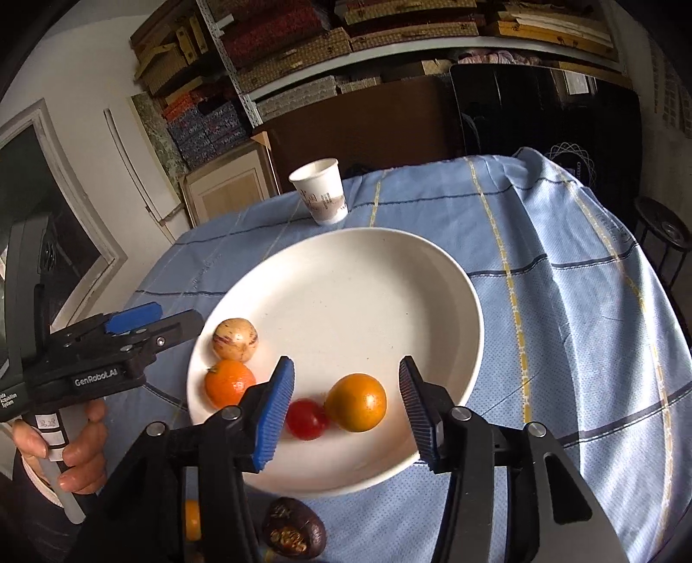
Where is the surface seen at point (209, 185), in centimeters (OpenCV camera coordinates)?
(-75.5, -60.1, 122.5)

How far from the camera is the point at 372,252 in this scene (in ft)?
0.90

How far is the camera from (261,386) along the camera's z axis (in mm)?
95

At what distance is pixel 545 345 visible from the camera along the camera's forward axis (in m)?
0.16

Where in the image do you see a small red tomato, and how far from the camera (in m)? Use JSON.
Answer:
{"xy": [307, 418], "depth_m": 0.155}

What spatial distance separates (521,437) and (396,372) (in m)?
0.13

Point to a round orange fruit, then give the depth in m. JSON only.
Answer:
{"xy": [355, 402], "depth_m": 0.145}

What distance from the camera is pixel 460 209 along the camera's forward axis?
1.034 ft

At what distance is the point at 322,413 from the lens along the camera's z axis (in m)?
0.16

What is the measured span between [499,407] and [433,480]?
6.6 cm

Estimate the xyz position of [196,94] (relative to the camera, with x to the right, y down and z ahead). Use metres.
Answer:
(-0.885, -1.168, 1.023)

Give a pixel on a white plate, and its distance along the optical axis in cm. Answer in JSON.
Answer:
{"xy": [368, 282], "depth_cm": 26.4}

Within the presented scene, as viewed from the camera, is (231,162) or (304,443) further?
(231,162)

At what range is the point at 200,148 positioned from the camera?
122.2cm

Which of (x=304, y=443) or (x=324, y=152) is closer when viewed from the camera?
(x=304, y=443)

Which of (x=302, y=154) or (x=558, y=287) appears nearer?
(x=558, y=287)

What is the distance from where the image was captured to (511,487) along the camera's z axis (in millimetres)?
52

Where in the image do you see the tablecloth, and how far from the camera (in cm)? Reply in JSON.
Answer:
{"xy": [562, 303], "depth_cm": 16.2}

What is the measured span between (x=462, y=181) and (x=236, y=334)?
37.7 cm

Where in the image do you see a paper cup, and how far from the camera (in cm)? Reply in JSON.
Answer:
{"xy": [321, 190], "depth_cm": 34.2}

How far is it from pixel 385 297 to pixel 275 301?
12.0 cm

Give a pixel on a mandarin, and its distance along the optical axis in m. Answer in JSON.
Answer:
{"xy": [229, 383], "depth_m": 0.181}

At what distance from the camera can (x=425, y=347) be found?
0.20 metres
